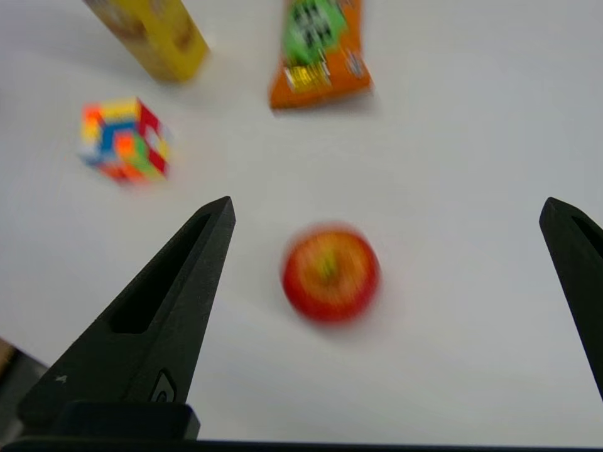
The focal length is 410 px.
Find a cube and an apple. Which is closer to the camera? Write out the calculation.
Cube: at (125, 149), depth: about 39.2 cm
Apple: at (331, 270), depth: about 31.1 cm
Depths: 31.1 < 39.2
Closer: apple
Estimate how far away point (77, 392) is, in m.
0.066
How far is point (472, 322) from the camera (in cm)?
35.2
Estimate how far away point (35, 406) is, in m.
0.064
